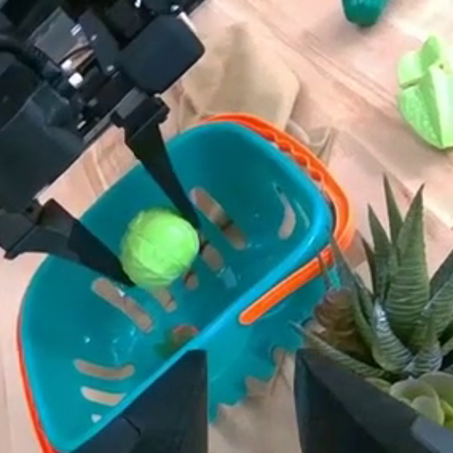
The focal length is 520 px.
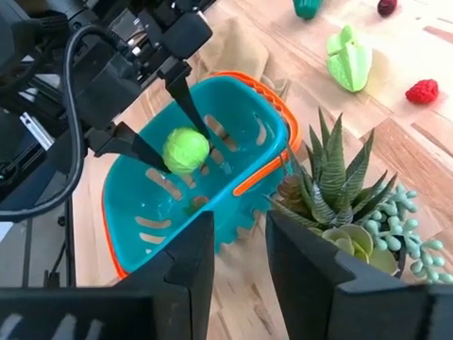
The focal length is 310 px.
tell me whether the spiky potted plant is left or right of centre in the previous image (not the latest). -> right
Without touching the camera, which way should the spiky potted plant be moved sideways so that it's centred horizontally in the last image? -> left
